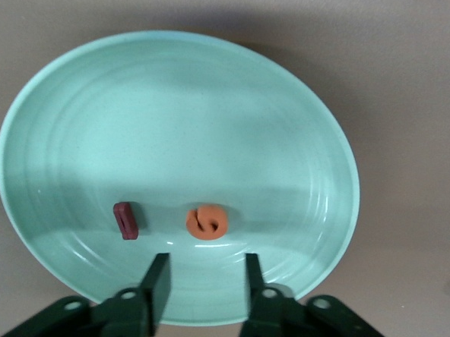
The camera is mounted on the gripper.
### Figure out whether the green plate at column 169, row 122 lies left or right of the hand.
left

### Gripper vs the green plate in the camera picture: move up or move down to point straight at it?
up

